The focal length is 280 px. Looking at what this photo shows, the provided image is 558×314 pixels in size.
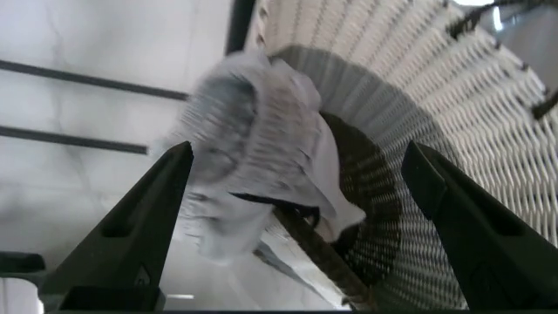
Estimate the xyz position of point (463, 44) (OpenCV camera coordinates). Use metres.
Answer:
(0.224, -0.135, 0.333)

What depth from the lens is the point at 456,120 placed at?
0.409m

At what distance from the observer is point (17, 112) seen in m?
0.592

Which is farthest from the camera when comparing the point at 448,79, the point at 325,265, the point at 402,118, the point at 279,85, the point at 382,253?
the point at 382,253

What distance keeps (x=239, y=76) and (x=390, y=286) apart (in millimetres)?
520

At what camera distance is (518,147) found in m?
0.355

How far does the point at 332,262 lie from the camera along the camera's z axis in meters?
0.159

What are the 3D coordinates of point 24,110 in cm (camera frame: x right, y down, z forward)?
(-53.3, -10.1, 59.7)

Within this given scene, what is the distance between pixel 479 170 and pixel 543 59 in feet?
2.300

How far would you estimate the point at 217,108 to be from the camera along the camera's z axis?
148 millimetres

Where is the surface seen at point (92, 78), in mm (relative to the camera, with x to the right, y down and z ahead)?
(-417, -182, 643)

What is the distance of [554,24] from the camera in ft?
2.637

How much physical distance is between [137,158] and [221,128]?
0.550m

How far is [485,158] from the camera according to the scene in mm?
397

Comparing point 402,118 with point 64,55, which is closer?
point 402,118

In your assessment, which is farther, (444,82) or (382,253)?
(382,253)

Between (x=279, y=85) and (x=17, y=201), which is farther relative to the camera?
(x=17, y=201)

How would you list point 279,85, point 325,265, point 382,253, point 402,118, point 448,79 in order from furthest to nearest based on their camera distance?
point 382,253 → point 402,118 → point 448,79 → point 325,265 → point 279,85

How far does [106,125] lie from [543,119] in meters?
0.752

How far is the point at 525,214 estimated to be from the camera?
353 mm

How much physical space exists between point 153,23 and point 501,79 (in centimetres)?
73.9

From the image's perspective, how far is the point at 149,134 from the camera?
2.130 ft

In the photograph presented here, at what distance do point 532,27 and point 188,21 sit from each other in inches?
40.31
